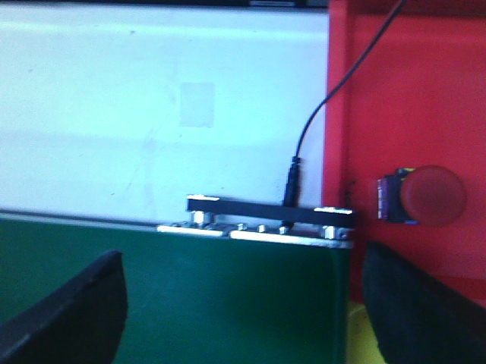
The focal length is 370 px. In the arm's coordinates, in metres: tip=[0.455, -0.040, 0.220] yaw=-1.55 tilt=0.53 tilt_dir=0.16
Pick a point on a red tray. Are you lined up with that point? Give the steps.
Red tray: pixel (411, 109)
Where the gripper would land: (266, 255)
Gap right in the image ≈ 0.121 m
Gap up in the image ≈ 0.114 m
Image right, in the arm's axes = (cos(yaw), sin(yaw)) = (cos(-1.55), sin(-1.55)) = (0.021, -1.000)
Image up, in the arm's axes = (-sin(yaw), cos(yaw)) = (1.000, 0.021)
Move = gap right × image right + gap up × image up = 0.121 × (0.021, -1.000) + 0.114 × (1.000, 0.021) = (0.117, -0.119) m
Goal = tip + move = (0.455, -0.040) + (0.117, -0.119) = (0.572, -0.159) m
Distance to move = √(0.117² + (-0.119)²) = 0.167 m
Lined up (within 0.02 m)? 0.167 ≥ 0.02, so no
